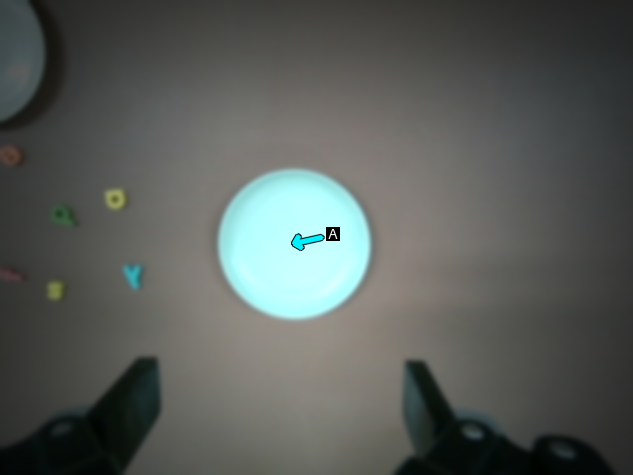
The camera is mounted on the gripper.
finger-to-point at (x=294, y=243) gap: 41 cm
